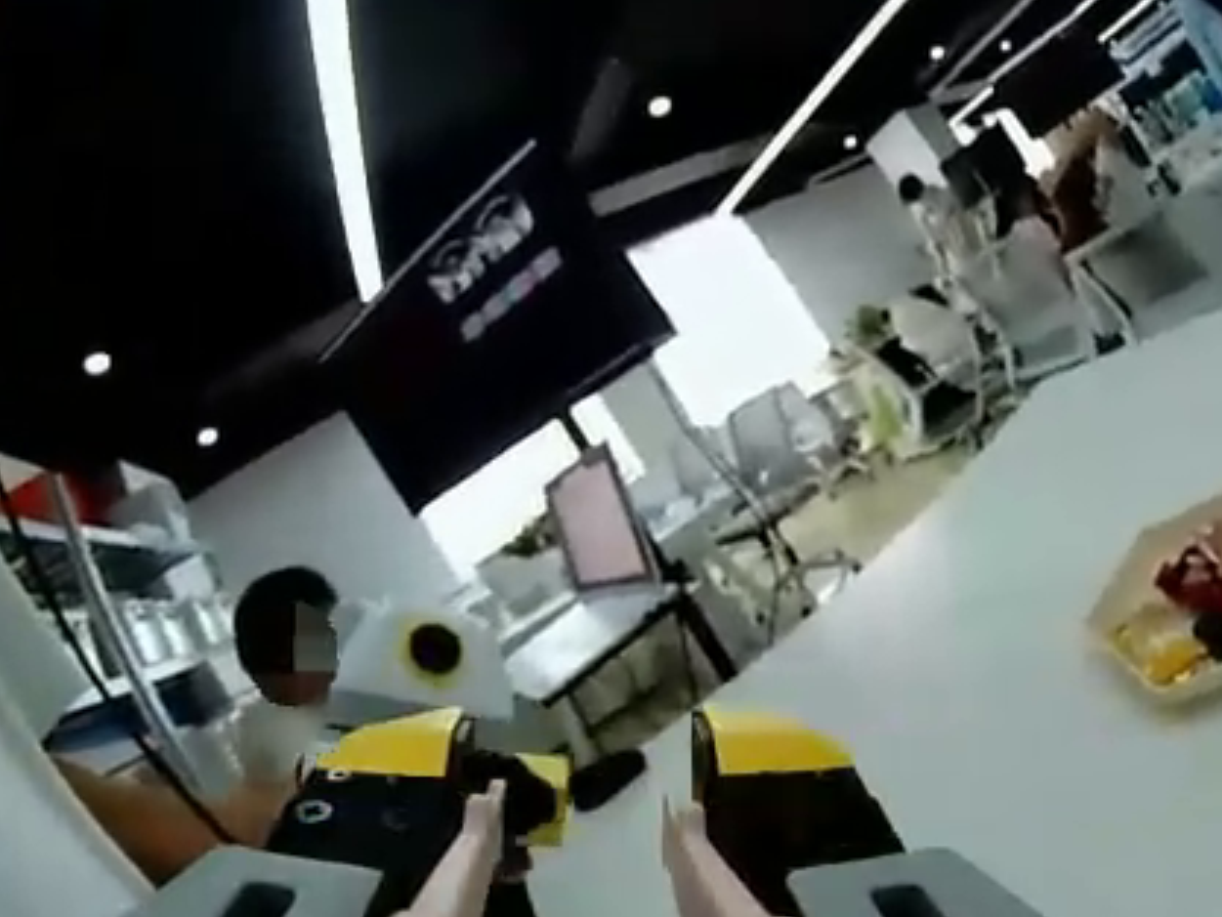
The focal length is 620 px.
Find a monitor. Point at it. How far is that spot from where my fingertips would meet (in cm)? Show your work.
Where the fingertips would meet: at (637, 678), depth ~ 12.8 cm
Monitor: at (590, 511), depth ~ 103.0 cm
Forward = object depth - fingertip depth = 103.0 - 12.8 = 90.2 cm
Right of the fingertips ~ -0.4 cm
Down from the fingertips ~ 8.9 cm
Total distance = sqrt(forward**2 + right**2 + down**2) = sqrt(90.2**2 + (-0.4)**2 + 8.9**2) = 90.6 cm
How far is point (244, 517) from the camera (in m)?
4.333
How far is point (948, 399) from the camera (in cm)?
223.7
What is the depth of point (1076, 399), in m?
0.767
